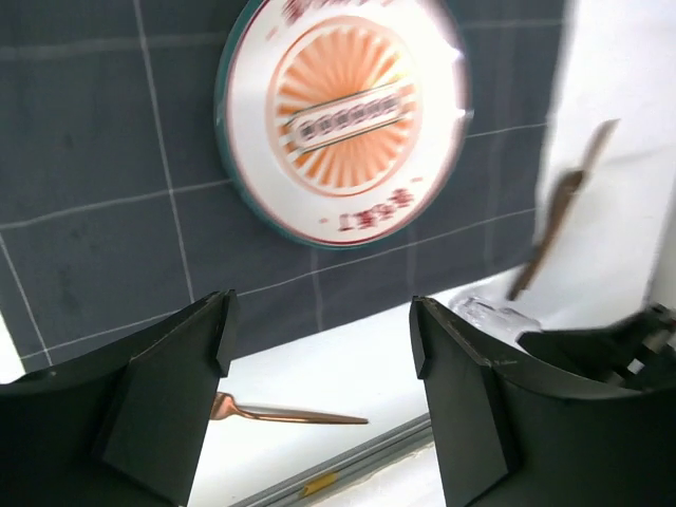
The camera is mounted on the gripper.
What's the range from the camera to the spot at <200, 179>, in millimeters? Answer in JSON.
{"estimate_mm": 276}
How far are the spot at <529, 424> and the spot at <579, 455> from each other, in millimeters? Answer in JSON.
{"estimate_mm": 8}
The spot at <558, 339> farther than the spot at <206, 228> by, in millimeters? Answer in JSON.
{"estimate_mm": 95}
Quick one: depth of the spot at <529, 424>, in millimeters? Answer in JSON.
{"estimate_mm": 61}
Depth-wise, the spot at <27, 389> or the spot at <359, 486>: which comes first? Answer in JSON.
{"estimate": "spot at <27, 389>"}
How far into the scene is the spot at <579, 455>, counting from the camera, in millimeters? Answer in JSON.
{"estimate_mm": 54}
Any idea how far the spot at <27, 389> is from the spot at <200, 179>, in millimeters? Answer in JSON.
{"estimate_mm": 228}
